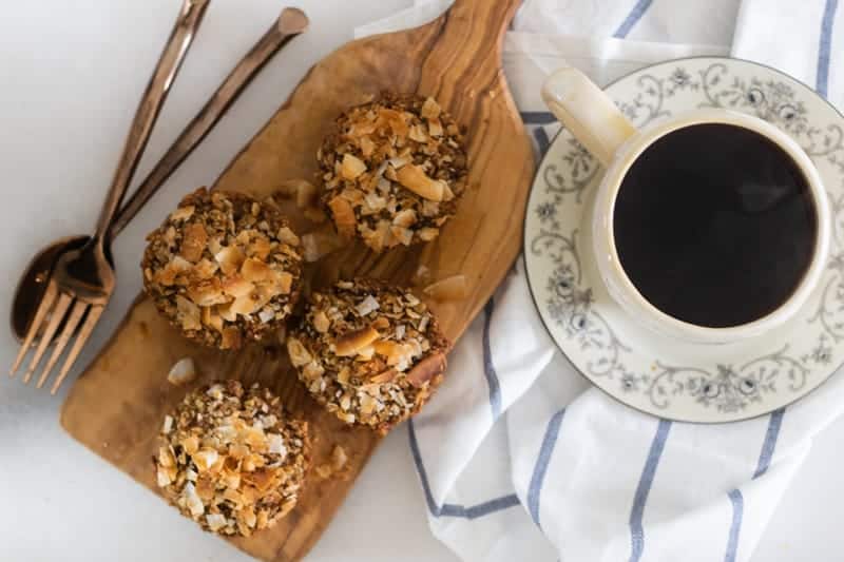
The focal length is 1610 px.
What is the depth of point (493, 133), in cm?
64.3
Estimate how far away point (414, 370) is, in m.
0.611
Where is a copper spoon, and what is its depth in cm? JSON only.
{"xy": [162, 169], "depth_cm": 64.8}
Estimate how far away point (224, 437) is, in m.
0.605
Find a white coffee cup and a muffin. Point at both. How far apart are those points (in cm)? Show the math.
White coffee cup: pixel (618, 160), depth ~ 57.9 cm
Muffin: pixel (224, 268), depth ~ 60.3 cm
Gap across the image ~ 15.0 cm
Depth gap = 60.3 - 57.9 = 2.4 cm
Straight-line distance = sqrt(gap across the image**2 + depth gap**2) = sqrt(15.0**2 + 2.4**2) = 15.2 cm
